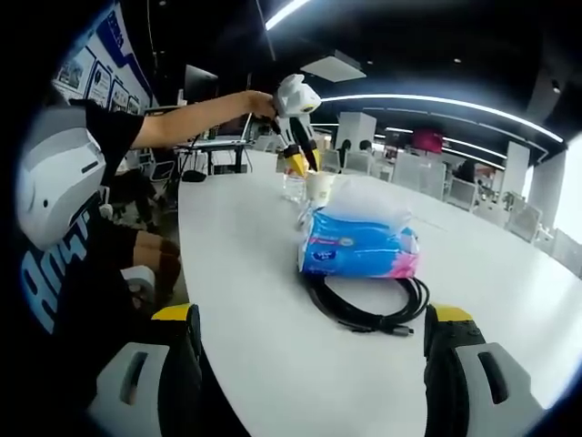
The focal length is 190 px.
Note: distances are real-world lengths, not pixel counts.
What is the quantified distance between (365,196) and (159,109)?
4841 millimetres

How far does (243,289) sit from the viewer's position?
18.6cm

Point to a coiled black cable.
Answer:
[363,315]

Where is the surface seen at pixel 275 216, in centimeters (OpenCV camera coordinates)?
(-6.4, -1.2, 38.7)

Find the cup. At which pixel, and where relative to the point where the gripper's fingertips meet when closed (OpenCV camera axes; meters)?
(319,188), offset (0.015, -0.132, 0.304)

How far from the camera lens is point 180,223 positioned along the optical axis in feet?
0.97

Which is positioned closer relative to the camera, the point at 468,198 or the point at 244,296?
the point at 244,296

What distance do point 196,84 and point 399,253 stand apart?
1.83m

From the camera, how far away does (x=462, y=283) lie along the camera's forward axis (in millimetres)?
221

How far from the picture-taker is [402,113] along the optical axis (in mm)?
3558

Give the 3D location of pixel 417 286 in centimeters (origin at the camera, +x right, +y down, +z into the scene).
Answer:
(13.9, 8.1, 20.6)

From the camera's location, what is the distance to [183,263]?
202mm

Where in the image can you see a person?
[77,228]

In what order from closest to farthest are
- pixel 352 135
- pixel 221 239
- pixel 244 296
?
pixel 244 296, pixel 221 239, pixel 352 135

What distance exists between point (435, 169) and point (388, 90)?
8.547 ft

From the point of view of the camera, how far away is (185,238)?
0.25 metres

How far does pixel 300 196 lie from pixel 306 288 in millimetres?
327

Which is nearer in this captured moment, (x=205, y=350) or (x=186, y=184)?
(x=205, y=350)

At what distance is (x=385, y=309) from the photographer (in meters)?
0.18

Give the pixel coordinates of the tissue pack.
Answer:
(359, 246)

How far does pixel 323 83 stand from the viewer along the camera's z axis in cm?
327.9
